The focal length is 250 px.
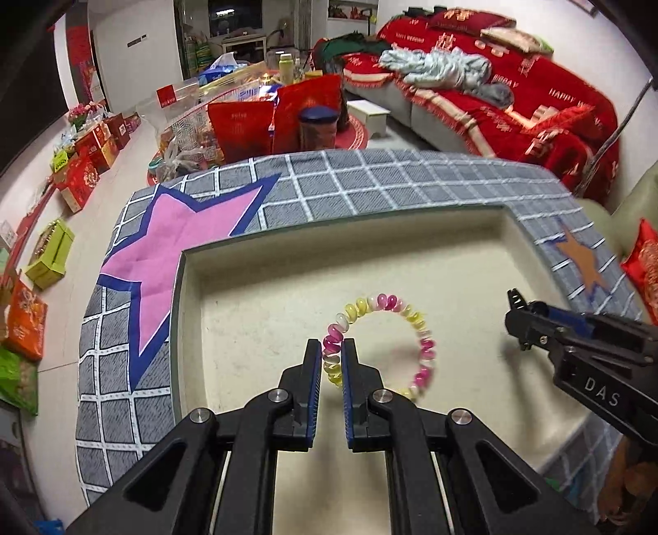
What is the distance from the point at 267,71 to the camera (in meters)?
0.643

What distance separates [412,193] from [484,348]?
0.182 metres

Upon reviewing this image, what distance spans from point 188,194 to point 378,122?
4.995 feet

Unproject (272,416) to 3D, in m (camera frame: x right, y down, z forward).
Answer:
(-0.017, 0.039, 0.066)

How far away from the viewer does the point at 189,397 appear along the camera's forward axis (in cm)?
11.9

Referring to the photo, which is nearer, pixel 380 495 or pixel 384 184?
pixel 380 495

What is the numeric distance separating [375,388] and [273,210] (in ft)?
0.658

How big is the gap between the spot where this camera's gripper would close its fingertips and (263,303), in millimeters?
68

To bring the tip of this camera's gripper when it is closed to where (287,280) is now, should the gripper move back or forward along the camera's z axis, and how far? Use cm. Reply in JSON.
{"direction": "forward", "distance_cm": 5.4}

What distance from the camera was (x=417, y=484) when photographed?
0.130ft

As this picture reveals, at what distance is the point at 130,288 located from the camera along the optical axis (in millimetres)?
177

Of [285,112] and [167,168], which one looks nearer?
[285,112]

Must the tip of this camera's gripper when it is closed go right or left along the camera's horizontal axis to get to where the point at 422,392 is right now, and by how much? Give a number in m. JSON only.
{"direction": "right", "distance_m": 0.057}

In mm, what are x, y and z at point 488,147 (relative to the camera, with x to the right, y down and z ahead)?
(653, -561, 804)

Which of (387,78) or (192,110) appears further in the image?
(387,78)

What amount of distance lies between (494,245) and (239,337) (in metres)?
0.244

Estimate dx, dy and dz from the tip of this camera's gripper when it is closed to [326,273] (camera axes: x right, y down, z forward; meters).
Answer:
(-0.004, -0.041, 0.058)

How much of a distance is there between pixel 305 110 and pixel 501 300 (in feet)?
1.936

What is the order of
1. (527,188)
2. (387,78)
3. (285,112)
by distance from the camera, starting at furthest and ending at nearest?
(387,78), (285,112), (527,188)

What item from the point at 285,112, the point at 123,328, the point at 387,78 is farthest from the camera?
the point at 387,78

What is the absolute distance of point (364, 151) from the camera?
0.294 metres

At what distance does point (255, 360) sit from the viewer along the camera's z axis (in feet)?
0.497

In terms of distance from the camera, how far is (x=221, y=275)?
17.8 centimetres

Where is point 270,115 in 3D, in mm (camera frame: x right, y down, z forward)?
(-133, -361, 454)

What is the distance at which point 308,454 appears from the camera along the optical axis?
0.398ft

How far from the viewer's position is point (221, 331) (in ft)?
0.530

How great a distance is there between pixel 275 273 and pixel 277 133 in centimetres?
45.7
